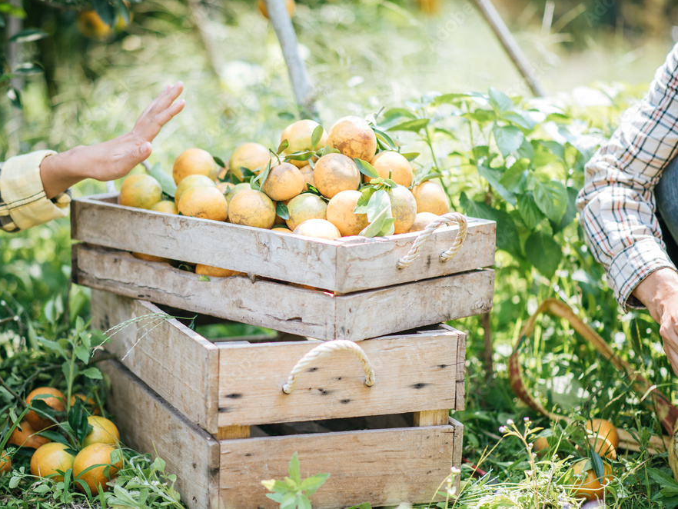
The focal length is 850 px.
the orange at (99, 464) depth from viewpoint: 103.0 cm
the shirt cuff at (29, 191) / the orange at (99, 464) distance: 37.9 cm
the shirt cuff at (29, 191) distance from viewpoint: 114.9 cm
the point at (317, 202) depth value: 105.3 cm
